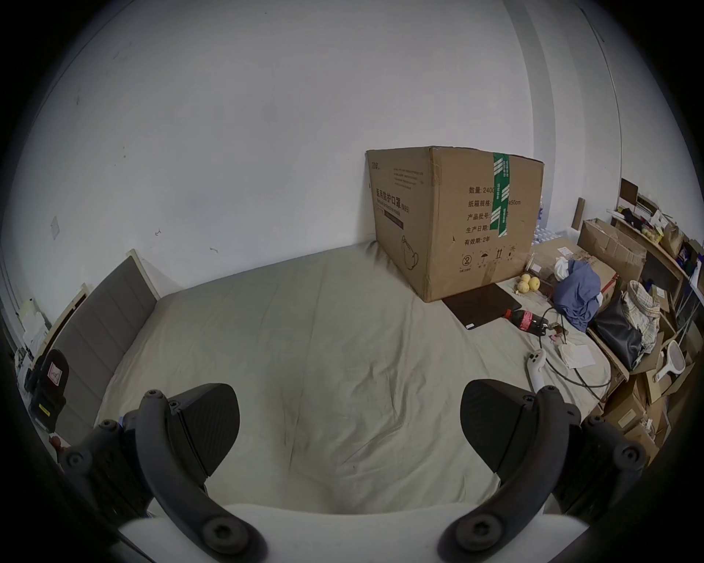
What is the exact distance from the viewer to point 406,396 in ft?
1.432

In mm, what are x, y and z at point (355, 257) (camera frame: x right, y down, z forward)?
(18, -125, 1040)

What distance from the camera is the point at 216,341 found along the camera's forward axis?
0.650 m

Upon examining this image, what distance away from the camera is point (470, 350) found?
50.5cm

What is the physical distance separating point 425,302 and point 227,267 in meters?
1.066

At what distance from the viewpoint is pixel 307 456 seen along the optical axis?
337 millimetres

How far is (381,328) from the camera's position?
630mm

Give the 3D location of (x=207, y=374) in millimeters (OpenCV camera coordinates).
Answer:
(-471, 299, 528)

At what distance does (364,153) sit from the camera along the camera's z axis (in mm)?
931

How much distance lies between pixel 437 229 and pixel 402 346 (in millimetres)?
349

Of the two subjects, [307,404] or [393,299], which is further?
[393,299]

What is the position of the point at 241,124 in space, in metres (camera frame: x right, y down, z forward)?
(-0.528, -0.753, 0.711)

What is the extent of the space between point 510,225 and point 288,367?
0.871 metres

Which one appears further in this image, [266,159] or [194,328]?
[266,159]

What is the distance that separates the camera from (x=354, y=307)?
0.726 meters

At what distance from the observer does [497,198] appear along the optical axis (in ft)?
1.717

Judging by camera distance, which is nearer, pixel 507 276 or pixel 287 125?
pixel 507 276

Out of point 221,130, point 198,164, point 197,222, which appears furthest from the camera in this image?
point 197,222

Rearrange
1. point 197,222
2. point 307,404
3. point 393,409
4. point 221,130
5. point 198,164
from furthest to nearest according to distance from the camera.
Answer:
point 197,222
point 198,164
point 221,130
point 307,404
point 393,409

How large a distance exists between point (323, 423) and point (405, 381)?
22.4 centimetres

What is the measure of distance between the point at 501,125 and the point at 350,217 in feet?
4.143

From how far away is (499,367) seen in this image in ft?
1.440

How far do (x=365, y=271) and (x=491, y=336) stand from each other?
0.572m
